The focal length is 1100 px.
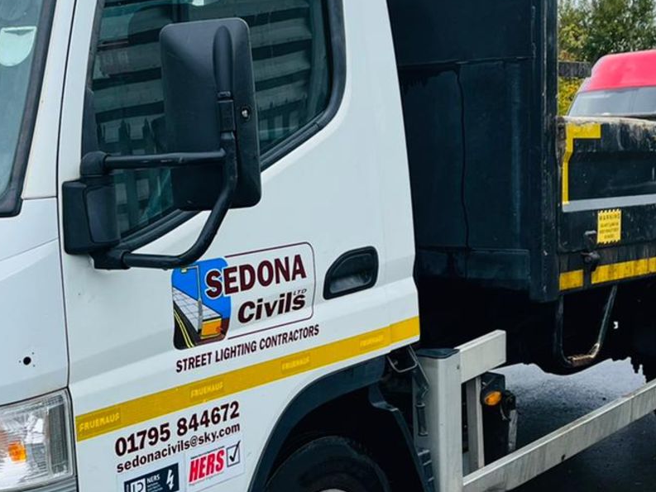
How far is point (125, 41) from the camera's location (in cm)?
255

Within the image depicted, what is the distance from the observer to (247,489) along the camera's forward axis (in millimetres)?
2848

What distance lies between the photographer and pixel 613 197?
13.8 ft

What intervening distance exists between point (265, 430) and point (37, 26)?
1.20 m

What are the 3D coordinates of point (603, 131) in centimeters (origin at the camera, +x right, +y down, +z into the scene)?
(97, -41, 409)

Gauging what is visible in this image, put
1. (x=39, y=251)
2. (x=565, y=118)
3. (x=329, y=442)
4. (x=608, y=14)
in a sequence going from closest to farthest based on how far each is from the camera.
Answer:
1. (x=39, y=251)
2. (x=329, y=442)
3. (x=565, y=118)
4. (x=608, y=14)

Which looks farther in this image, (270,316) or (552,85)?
(552,85)

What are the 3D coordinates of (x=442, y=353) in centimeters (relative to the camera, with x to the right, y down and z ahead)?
(36, 34, 359)

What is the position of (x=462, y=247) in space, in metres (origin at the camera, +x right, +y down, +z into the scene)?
(0.45, 0.00, 3.82)

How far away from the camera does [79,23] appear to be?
7.90ft

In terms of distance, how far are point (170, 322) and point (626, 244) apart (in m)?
2.28

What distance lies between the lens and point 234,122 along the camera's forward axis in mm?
2250

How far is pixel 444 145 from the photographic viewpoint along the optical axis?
3804 mm

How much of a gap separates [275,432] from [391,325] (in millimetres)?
614

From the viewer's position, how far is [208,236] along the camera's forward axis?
7.47 feet

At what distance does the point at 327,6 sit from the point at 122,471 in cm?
148

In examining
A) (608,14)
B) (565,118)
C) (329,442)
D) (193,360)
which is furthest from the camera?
(608,14)

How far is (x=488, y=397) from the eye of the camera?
3867 millimetres

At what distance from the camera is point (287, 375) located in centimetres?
296

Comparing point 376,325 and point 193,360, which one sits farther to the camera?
point 376,325

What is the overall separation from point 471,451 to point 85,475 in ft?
5.73

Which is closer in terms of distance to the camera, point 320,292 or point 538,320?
point 320,292

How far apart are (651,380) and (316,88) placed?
9.56ft
